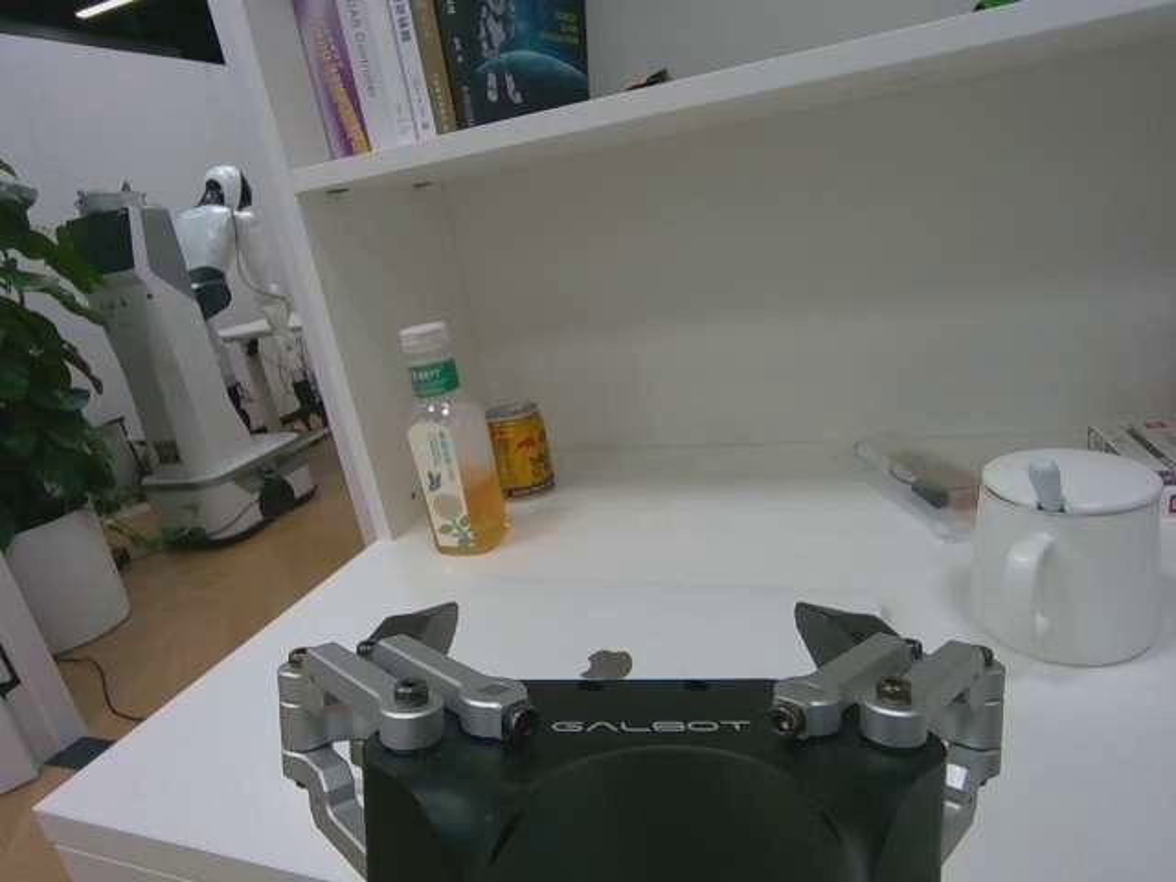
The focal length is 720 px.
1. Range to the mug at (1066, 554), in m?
Maybe 0.368 m.
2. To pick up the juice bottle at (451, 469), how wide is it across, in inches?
I'd say 2.7 in.
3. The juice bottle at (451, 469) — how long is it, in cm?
It measures roughly 20.3 cm.
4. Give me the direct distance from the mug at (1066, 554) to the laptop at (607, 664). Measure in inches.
About 10.1 in apart.
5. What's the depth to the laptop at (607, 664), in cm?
I'd say 43.8 cm.
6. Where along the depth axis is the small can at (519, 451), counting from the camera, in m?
0.726 m or so.
